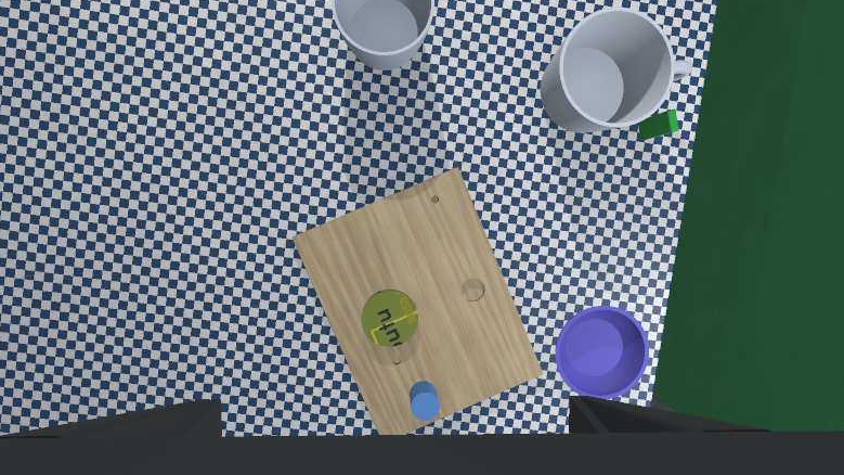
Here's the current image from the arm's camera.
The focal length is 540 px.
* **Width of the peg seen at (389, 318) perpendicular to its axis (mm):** 49
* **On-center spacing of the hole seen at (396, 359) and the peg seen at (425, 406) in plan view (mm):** 40
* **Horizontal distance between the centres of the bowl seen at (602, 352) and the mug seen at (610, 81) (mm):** 233
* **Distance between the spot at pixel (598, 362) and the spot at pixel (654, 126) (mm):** 215
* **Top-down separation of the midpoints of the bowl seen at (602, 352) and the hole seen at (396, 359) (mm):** 181
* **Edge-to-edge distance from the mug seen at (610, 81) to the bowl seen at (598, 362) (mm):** 150
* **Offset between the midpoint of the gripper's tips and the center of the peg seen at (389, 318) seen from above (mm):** 44
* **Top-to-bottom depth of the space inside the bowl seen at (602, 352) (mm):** 18
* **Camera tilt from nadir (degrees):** 4
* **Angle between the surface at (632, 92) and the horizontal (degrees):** 84
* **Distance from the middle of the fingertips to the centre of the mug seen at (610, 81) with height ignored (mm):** 233
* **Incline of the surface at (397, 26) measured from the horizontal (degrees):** 0
